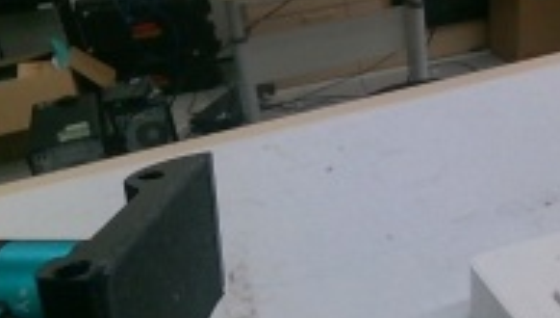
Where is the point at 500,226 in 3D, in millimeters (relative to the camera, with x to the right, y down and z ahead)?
(122, 37, 330)

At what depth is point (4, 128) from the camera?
2.348 meters

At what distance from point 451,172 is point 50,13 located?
2.884 m

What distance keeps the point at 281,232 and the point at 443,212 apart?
94mm

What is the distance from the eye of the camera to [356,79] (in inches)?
99.28

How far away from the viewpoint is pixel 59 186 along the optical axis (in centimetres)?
48.1

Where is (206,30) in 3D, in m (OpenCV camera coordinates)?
(-0.297, -0.546, 2.797)

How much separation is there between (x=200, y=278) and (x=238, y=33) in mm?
1805

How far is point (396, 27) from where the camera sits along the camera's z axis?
2071mm

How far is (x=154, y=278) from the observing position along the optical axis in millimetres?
81

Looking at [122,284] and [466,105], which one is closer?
[122,284]

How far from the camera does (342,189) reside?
40.2 cm

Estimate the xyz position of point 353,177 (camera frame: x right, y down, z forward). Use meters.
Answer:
(0.050, 0.013, 0.414)

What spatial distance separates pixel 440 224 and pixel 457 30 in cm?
256.7

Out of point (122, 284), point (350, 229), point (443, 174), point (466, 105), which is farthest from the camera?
point (466, 105)

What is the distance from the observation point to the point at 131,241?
76 millimetres

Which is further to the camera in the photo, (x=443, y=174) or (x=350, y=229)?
(x=443, y=174)

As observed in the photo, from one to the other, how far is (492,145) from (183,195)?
367 mm

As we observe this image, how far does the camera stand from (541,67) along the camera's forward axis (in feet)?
1.824

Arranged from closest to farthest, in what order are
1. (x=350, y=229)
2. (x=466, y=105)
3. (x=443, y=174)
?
(x=350, y=229), (x=443, y=174), (x=466, y=105)

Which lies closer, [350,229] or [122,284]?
[122,284]

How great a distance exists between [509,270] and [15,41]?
3.086 meters

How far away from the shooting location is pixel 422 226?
34.4cm
